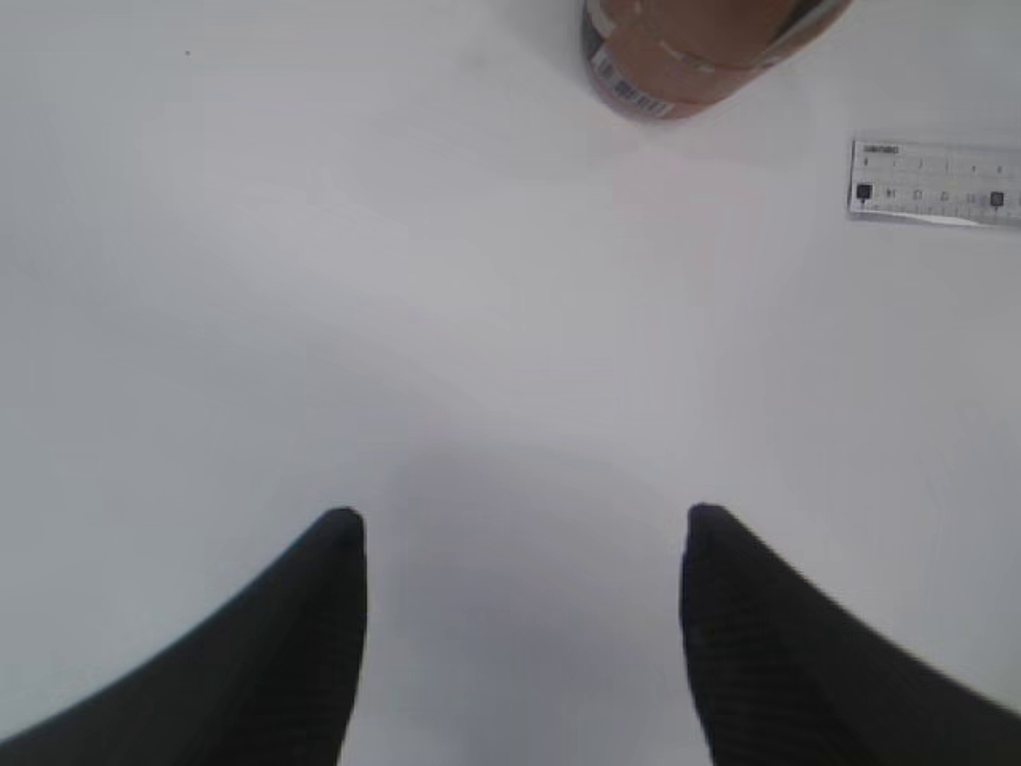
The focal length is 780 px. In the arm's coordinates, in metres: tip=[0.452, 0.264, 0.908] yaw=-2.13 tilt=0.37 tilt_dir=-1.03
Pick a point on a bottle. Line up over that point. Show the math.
Bottle: at (667, 59)
Going straight down, the gripper lands at: (444, 432)
Gap right in the picture ≈ 0.055 m
Gap up in the picture ≈ 0.109 m
Picture right, in the arm's axes = (cos(yaw), sin(yaw)) = (cos(-2.13), sin(-2.13)) = (-0.531, -0.848)
Picture up, in the arm's axes = (-sin(yaw), cos(yaw)) = (0.848, -0.531)
Move = gap right · picture right + gap up · picture up = 0.055 · (-0.531, -0.848) + 0.109 · (0.848, -0.531) = (0.063, -0.105) m
New position = tip + move = (0.452, 0.264) + (0.063, -0.105) = (0.515, 0.159) m
Distance to move = √(0.063² + (-0.105)²) = 0.122 m
Lined up before the move (within 0.02 m)? 0.122 ≥ 0.02, so no
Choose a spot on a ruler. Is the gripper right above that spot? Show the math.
Ruler: at (951, 184)
Going straight down, the gripper lands at: (444, 432)
Gap right in the picture ≈ 0.184 m
Gap up in the picture ≈ 0.089 m
Picture right, in the arm's axes = (cos(yaw), sin(yaw)) = (cos(-2.13), sin(-2.13)) = (-0.531, -0.848)
Picture up, in the arm's axes = (-sin(yaw), cos(yaw)) = (0.848, -0.531)
Move = gap right · picture right + gap up · picture up = 0.184 · (-0.531, -0.848) + 0.089 · (0.848, -0.531) = (-0.022, -0.203) m
New position = tip + move = (0.452, 0.264) + (-0.022, -0.203) = (0.430, 0.061) m
Distance to move = √((-0.022)² + (-0.203)²) = 0.204 m
Lined up (within 0.02 m)? 0.204 ≥ 0.02, so no
